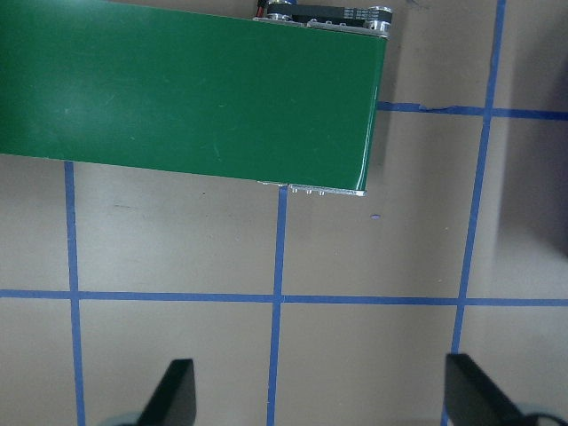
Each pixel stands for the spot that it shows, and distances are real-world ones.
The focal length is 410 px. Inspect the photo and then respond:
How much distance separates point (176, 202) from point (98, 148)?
11.3 centimetres

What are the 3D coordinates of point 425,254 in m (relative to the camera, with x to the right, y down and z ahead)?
(0.172, 0.055, 0.517)

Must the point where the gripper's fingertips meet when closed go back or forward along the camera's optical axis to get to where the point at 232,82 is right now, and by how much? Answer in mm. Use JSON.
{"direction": "forward", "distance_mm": 234}

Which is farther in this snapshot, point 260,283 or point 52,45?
point 260,283

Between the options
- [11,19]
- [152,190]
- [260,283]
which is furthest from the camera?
[260,283]

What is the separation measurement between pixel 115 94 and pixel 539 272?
0.546 metres

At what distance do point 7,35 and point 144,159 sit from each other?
16.4 cm

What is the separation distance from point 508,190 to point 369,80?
0.243m

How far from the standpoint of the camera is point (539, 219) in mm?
519

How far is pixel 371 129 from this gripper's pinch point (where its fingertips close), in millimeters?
297

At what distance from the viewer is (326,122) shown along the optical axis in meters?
0.406

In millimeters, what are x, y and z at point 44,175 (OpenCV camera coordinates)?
(-278, -40, 464)

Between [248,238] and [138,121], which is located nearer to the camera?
[138,121]

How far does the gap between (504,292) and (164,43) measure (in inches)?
19.73

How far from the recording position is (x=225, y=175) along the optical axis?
1.334 ft

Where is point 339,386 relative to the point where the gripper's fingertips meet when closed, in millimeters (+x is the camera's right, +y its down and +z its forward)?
(56, 174, 385)

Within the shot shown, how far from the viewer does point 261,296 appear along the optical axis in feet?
1.682

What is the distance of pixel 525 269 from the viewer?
1.743ft

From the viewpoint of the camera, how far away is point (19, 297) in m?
0.491

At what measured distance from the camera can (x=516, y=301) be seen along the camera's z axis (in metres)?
0.540

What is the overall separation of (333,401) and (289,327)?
0.406ft

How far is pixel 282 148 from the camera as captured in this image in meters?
0.407

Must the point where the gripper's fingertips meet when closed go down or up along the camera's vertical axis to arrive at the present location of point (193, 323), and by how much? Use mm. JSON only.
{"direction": "down", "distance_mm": 82}

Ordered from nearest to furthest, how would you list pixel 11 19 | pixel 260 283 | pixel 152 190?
pixel 11 19 < pixel 152 190 < pixel 260 283

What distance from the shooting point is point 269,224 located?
19.49 inches

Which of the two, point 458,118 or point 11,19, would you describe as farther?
point 458,118

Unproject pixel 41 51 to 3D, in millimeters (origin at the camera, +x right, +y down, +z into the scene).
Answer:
(-230, -148, 377)
